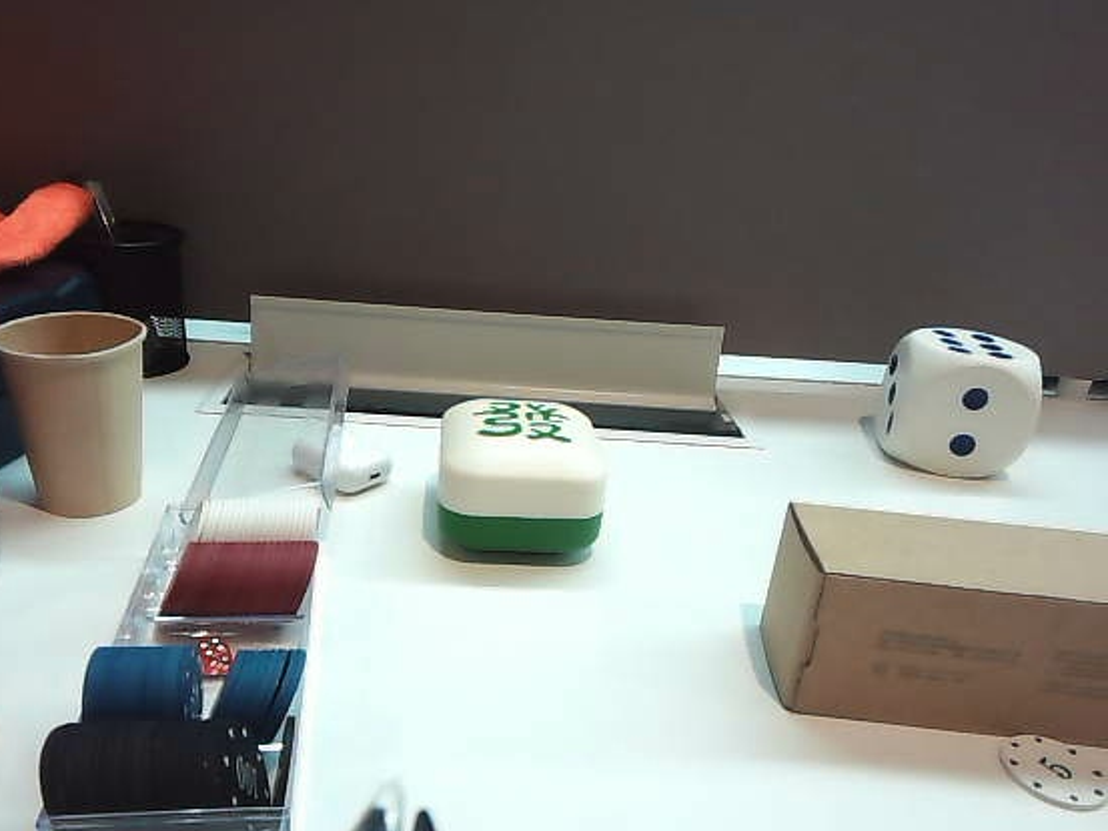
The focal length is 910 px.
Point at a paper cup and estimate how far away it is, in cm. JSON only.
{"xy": [73, 365], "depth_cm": 44.2}
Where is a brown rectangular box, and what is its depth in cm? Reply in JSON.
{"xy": [904, 619], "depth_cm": 35.7}
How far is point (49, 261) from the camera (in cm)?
59.9
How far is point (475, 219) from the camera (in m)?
0.70
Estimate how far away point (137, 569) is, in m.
0.44
